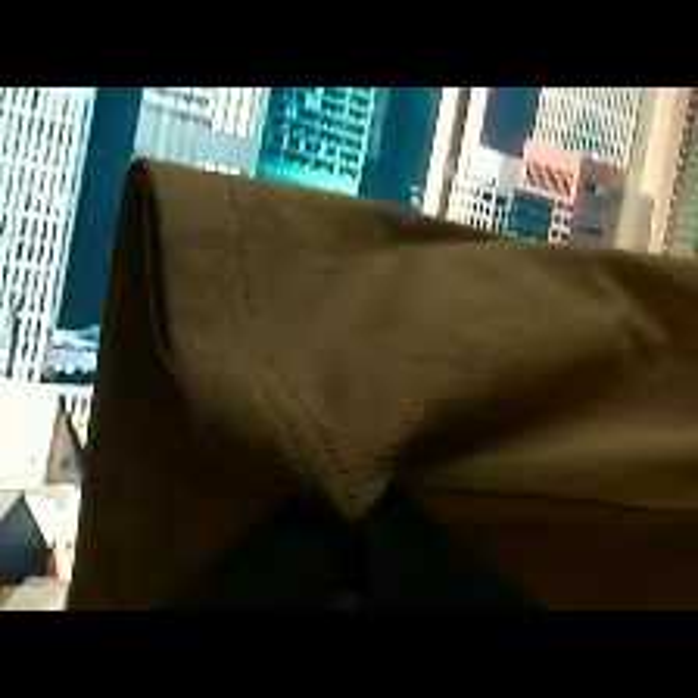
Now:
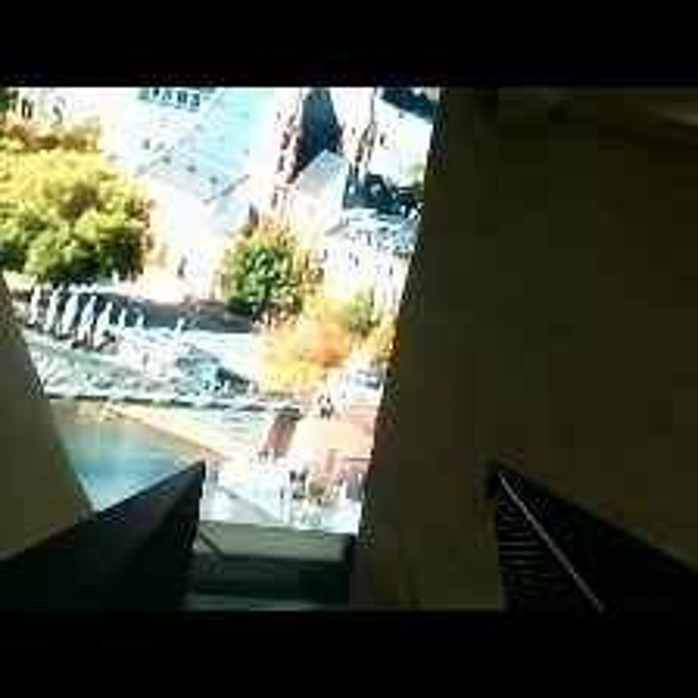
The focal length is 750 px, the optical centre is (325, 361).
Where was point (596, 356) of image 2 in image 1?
out of view
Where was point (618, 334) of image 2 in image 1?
out of view
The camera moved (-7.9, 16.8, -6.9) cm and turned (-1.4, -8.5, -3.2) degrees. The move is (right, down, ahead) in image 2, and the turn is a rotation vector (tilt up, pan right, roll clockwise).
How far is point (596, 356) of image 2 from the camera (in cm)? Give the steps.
Match in image 1: out of view, so can't triangulate
Estimated depth ≈ 33.6 cm
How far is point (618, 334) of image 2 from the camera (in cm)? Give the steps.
Match in image 1: out of view, so can't triangulate
Estimated depth ≈ 33.7 cm
